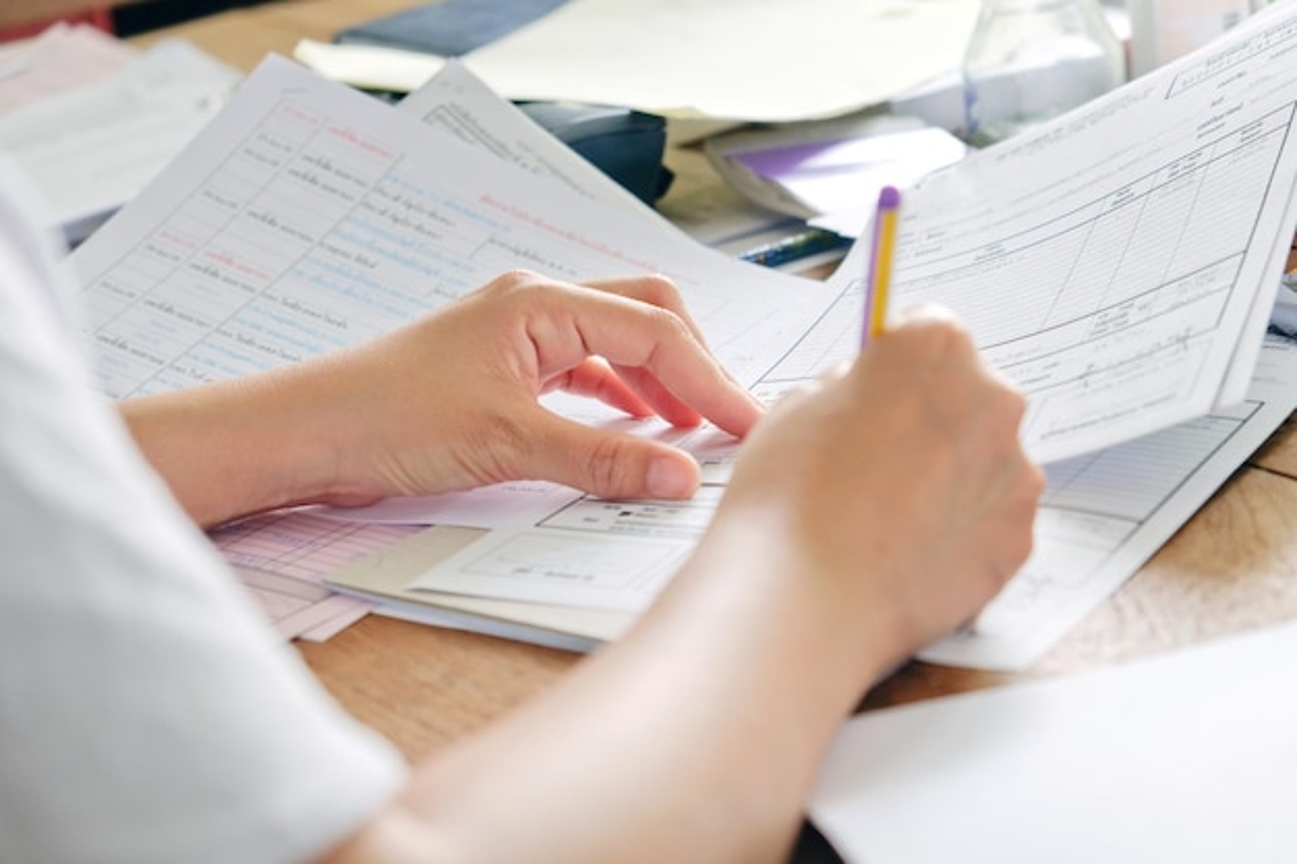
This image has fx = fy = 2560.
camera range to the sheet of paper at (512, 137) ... 98cm
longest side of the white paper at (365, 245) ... 27cm
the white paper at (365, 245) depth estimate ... 93cm
